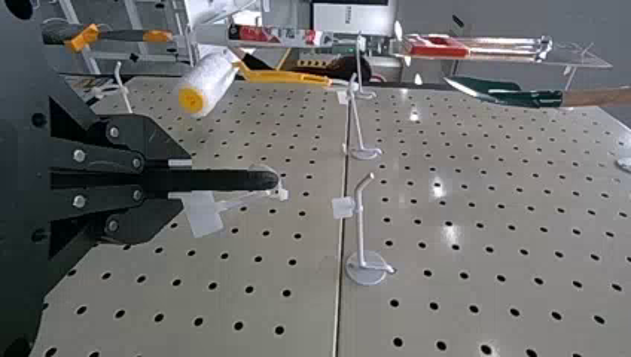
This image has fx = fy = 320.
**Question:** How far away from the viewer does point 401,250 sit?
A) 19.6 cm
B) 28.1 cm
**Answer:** B)

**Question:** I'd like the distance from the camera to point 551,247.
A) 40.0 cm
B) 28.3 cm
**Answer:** B)

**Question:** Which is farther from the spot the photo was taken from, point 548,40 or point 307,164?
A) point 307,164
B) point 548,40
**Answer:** B)

